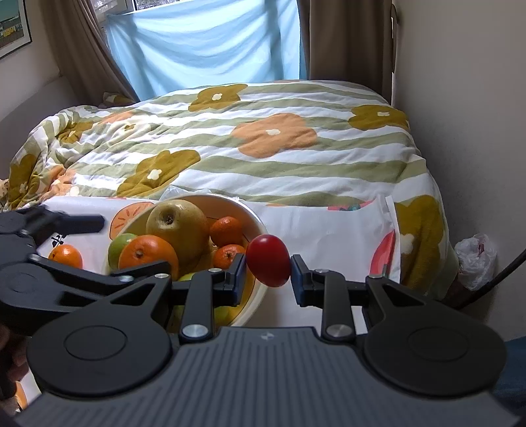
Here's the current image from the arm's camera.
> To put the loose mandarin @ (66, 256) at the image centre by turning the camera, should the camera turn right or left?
Left
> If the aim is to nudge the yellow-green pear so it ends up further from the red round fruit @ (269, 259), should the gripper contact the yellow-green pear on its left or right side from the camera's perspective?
Right
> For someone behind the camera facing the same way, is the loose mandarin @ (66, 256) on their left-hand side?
Yes
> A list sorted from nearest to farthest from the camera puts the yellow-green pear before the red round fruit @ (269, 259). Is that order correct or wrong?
Wrong
